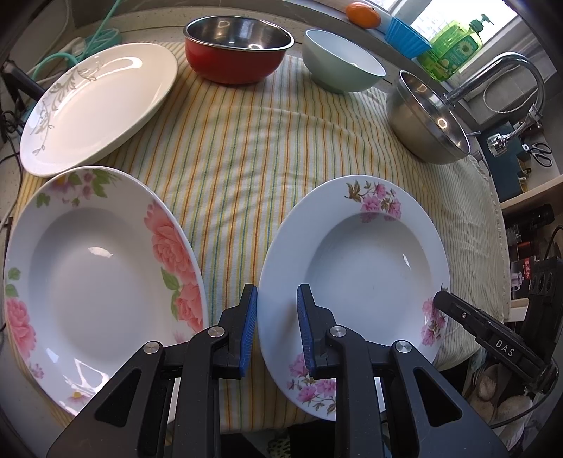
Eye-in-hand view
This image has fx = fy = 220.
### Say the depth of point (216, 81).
16.7 centimetres

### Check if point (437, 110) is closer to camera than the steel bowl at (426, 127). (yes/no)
No

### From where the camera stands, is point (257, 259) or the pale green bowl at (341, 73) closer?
Point (257, 259)

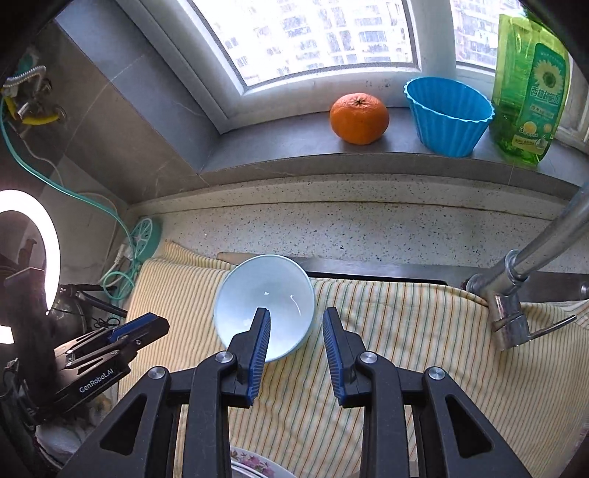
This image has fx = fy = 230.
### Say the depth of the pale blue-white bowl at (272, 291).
24.5 centimetres

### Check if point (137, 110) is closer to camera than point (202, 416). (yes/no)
No

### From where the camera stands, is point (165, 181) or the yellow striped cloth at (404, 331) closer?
The yellow striped cloth at (404, 331)

